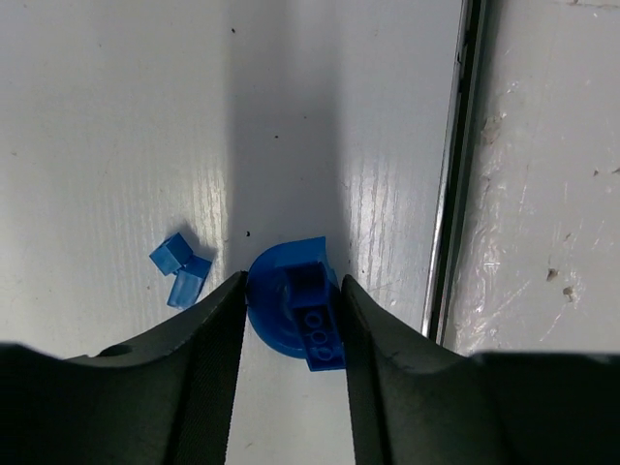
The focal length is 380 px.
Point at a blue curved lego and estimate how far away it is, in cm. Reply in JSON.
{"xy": [295, 314], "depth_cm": 12.9}
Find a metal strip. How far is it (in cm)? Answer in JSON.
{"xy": [455, 174], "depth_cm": 14.4}
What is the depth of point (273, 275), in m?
0.135
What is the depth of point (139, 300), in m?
0.156
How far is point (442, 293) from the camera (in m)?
0.159
